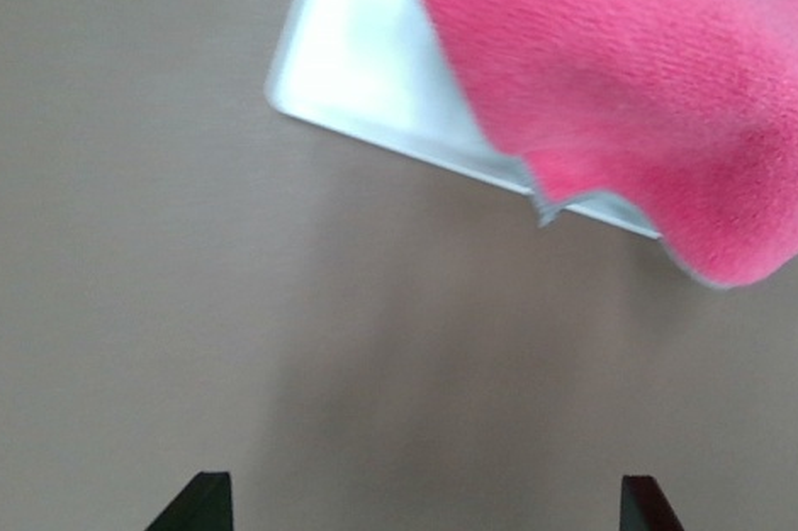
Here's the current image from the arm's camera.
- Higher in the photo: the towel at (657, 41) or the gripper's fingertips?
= the towel at (657, 41)
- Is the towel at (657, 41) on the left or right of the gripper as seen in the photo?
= right
